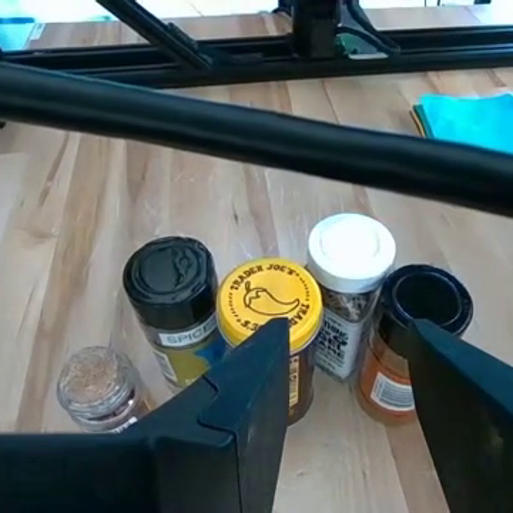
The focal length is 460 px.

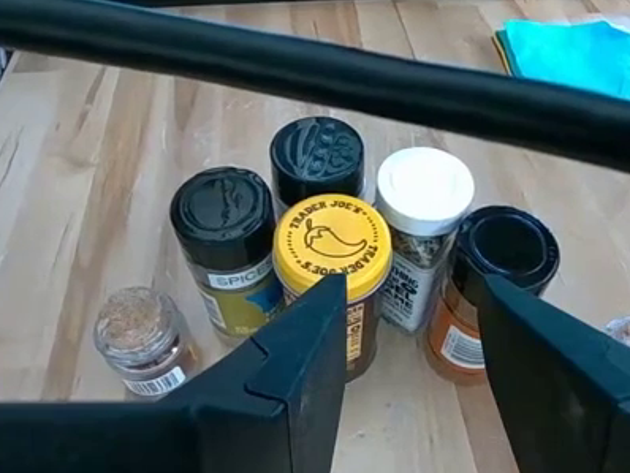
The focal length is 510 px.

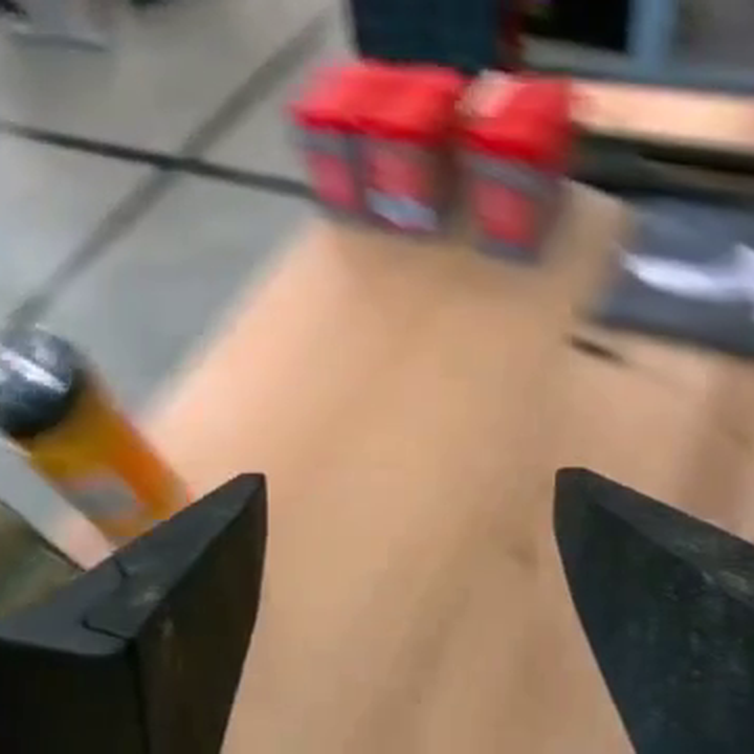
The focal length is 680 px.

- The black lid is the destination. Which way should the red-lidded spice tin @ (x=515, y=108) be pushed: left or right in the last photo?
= left
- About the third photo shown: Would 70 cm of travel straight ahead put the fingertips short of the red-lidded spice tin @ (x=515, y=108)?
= no
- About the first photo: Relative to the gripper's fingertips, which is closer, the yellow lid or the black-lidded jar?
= yellow lid
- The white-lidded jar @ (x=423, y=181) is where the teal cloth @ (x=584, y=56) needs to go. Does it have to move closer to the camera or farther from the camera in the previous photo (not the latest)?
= closer
